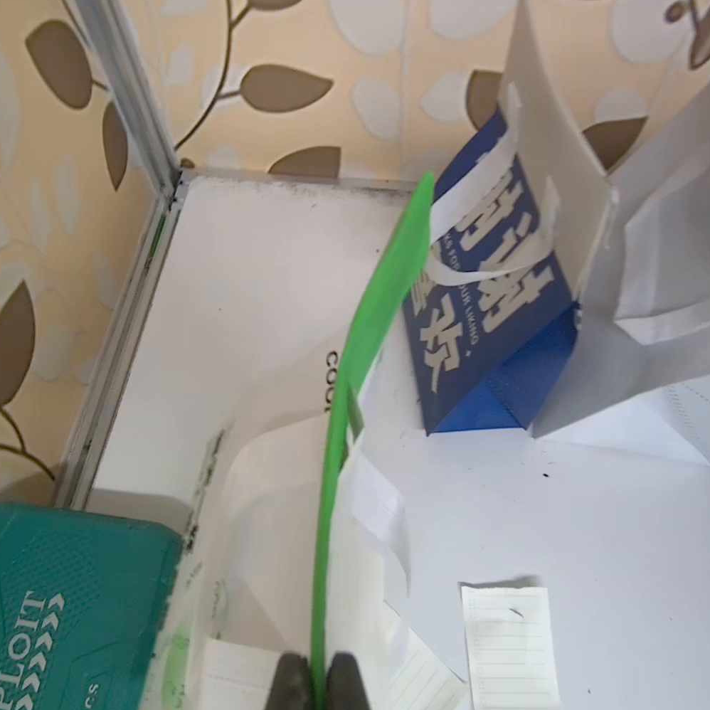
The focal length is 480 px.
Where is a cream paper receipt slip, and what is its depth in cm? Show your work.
Position in the image: (516, 699)
Edges: (469, 664), (553, 653)
Size in pixels = sqrt((553 - 469)^2 + (664 - 653)^2) = 85 px
Real size ≈ 6.9 cm
Distance = focal length * real size / size in pixels = 480 * 6.9 / 85 = 39.0 cm
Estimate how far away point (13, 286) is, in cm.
43.5
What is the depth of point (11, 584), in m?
0.382
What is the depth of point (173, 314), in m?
0.545
